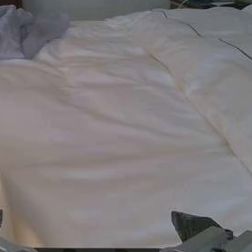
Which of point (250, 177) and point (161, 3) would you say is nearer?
point (250, 177)

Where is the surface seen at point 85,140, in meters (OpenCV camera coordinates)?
(-0.069, 0.024, 0.594)

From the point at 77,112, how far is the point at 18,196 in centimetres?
26.4

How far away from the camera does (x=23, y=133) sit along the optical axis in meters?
0.61

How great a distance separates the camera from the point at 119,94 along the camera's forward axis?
2.502 ft

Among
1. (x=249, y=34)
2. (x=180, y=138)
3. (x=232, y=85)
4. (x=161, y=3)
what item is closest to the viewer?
(x=180, y=138)

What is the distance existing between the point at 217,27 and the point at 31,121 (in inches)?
30.94

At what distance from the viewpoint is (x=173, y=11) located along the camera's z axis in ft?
4.86

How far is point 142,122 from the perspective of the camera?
0.65m

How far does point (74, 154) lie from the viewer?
557mm

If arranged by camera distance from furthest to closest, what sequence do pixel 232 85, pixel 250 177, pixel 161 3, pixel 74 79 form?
pixel 161 3
pixel 74 79
pixel 232 85
pixel 250 177

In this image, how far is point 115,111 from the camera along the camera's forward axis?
27.28 inches

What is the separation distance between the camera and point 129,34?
133.0 centimetres

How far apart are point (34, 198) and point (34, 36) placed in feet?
2.67

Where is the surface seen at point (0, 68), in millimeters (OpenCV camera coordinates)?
(-333, -153, 910)

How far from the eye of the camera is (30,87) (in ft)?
2.63

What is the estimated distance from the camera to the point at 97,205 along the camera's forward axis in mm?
444

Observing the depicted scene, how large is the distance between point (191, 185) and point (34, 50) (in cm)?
75.8

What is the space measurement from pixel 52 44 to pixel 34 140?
65.2 centimetres

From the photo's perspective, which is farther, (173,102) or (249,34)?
(249,34)

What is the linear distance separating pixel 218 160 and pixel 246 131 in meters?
0.07

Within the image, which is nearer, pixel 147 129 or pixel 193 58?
pixel 147 129

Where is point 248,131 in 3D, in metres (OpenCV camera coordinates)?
(0.181, 0.009, 0.563)
